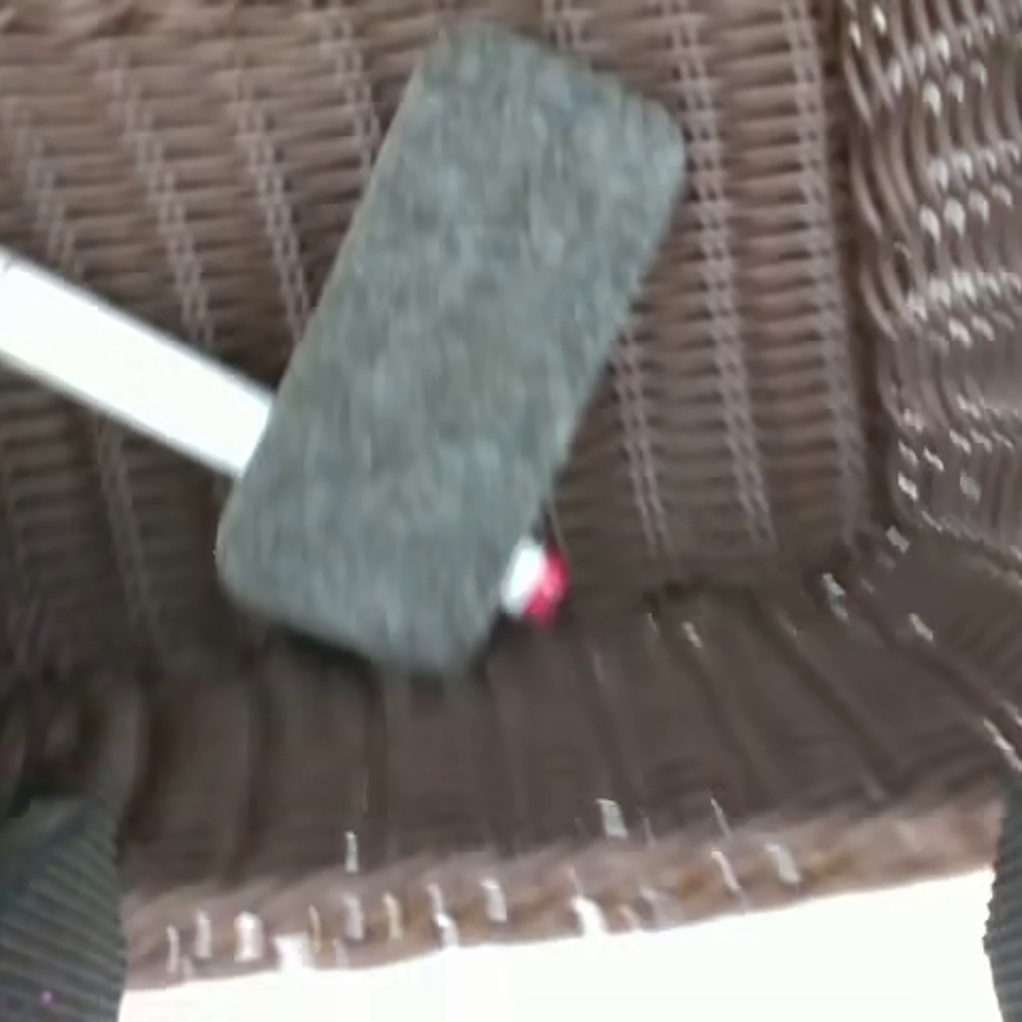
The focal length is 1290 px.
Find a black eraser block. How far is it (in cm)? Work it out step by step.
Location: (454, 343)
Edges: (328, 640), (578, 61)
Span in pixels = √((578 − 328)² + (640 − 61)²) = 631 px
Actual span ≈ 11.0 cm
Depth = focal length × actual span ÷ span in pixels = 1290 × 11.0 ÷ 631 = 22.5 cm
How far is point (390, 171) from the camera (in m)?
0.223
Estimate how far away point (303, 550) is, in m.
0.224
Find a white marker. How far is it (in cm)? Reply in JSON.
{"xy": [105, 352], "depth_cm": 23.1}
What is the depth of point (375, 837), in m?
0.194
